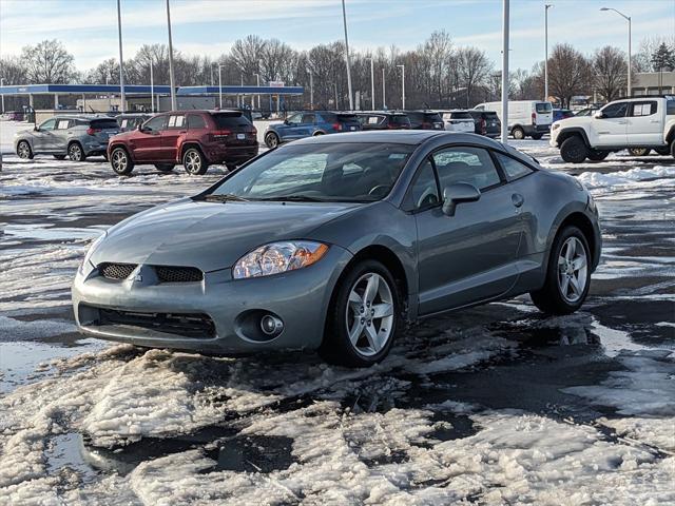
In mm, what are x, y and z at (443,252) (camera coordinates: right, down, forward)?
(667, -3, 6570)

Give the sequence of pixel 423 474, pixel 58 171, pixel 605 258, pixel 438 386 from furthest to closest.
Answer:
pixel 58 171 → pixel 605 258 → pixel 438 386 → pixel 423 474

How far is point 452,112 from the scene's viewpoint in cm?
4553

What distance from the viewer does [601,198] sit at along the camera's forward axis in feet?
60.3

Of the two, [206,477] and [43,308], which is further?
[43,308]

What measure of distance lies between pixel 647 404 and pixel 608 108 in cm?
2503

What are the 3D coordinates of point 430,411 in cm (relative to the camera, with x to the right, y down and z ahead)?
(46, 79, 518)

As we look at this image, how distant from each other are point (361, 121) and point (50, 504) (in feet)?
120

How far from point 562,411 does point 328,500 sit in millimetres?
1641

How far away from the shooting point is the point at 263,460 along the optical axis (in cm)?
447

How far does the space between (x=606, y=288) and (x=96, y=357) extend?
4.44m

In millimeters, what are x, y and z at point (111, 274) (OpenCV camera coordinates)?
(-1305, 125, 6023)

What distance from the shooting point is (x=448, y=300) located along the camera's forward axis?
261 inches

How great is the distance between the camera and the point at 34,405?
5.39 m

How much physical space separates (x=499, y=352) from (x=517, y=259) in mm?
957

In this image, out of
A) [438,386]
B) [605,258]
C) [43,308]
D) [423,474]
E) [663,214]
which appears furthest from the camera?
[663,214]

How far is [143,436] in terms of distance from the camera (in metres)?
4.84

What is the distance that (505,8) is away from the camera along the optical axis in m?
26.1

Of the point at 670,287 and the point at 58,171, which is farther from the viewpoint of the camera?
the point at 58,171

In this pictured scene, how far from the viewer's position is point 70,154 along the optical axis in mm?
36500

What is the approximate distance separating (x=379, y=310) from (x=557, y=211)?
2.11 meters

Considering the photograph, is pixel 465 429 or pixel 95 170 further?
pixel 95 170

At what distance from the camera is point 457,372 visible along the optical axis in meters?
6.01
